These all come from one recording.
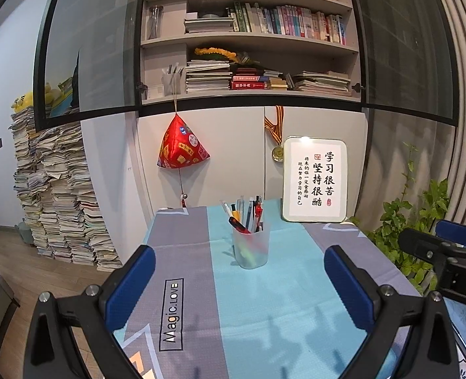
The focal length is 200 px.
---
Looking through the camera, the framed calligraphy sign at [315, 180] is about 53.4 centimetres away.
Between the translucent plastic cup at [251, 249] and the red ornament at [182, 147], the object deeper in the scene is the red ornament.
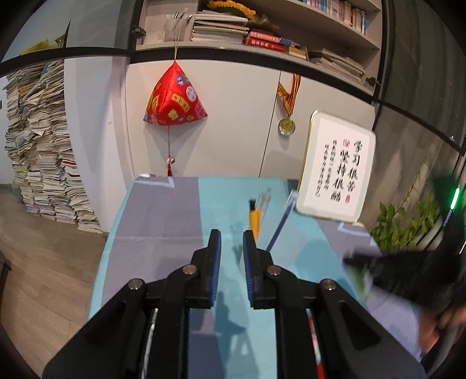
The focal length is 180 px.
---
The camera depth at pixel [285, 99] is 54.6 centimetres.
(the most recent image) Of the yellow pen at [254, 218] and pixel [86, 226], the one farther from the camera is pixel [86, 226].
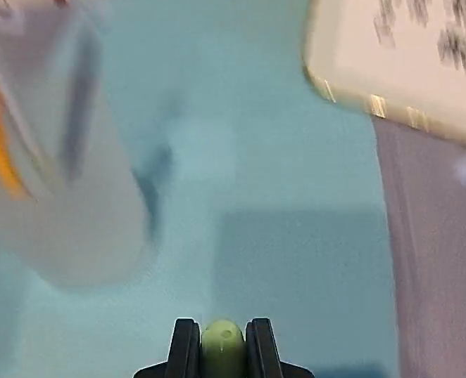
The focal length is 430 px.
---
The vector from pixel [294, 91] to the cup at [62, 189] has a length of 19.1 centimetres.
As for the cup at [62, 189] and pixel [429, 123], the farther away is pixel [429, 123].
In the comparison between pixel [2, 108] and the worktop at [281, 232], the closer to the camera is pixel [2, 108].
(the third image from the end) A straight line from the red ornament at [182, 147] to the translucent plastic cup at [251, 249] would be 42.8 centimetres long.
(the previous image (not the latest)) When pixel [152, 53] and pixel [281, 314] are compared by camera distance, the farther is pixel [152, 53].
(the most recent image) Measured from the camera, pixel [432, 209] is 23.6 centimetres away.
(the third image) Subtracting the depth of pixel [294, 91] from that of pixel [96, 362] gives -9.7 centimetres.
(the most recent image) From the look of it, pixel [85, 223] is 17.4 centimetres from the camera.
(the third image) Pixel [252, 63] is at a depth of 31.5 centimetres.
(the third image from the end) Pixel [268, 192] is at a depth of 89.8 centimetres.
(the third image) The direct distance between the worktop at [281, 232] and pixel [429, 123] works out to 12.9 centimetres.
